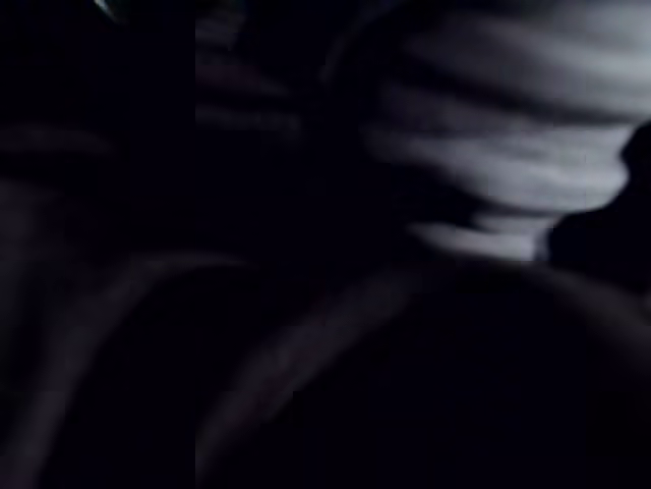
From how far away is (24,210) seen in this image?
0.07 meters

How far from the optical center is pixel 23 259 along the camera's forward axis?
2.74 inches

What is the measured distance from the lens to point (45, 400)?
0.205 feet

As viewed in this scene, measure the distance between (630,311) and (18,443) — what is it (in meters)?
0.11

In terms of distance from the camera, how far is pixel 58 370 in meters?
0.07

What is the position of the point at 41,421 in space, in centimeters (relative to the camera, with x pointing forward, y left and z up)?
(6.0, 5.8, -3.3)

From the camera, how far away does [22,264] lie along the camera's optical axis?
70mm

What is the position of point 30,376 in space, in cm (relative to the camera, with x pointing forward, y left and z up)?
(6.5, 6.4, -2.6)

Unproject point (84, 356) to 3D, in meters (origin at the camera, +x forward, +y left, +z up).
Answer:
(0.065, 0.052, -0.021)

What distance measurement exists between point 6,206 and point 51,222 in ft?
0.03

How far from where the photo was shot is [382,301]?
6.0 cm

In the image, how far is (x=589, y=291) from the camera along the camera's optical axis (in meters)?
0.05

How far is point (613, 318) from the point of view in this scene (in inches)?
1.82

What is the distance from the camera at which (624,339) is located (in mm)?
41

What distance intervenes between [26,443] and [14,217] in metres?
0.05

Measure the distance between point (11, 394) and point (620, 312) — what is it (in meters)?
0.11
